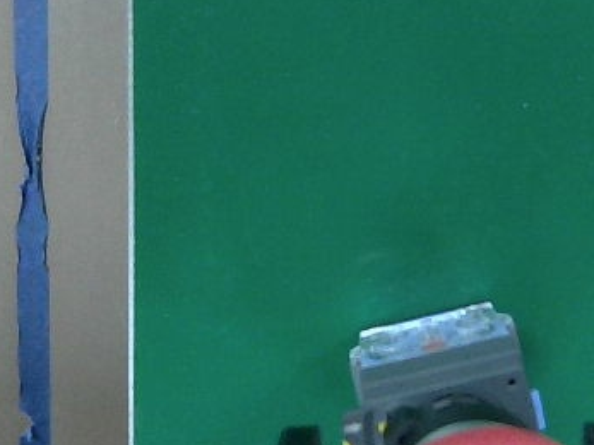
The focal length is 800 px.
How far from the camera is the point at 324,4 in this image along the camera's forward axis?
6.75 inches

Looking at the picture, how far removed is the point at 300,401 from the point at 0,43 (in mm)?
144

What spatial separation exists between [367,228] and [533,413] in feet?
0.175

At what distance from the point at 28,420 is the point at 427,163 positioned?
168mm

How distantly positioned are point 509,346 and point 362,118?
2.30 inches

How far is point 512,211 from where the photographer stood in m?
0.177

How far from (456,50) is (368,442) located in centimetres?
8.5

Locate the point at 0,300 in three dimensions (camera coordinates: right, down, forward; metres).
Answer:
(-0.093, 0.024, 0.265)

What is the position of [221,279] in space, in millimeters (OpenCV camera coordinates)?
(-17, 13, 184)

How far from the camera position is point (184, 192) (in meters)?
0.180

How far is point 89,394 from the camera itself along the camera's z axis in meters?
0.270

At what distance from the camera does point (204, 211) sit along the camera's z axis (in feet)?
0.594

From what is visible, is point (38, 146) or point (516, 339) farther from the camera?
point (38, 146)

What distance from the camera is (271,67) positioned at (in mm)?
174

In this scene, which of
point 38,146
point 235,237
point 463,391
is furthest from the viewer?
point 38,146

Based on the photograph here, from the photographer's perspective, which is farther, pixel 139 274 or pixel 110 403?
pixel 110 403

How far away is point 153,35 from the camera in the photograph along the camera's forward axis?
174 mm

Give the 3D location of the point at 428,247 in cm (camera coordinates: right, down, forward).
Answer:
(3.0, 0.6, 18.0)

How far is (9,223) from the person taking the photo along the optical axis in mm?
260

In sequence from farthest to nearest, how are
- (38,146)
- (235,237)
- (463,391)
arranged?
(38,146) > (235,237) > (463,391)

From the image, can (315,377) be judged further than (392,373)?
Yes

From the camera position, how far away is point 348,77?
0.571ft

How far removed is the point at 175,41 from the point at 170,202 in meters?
0.035
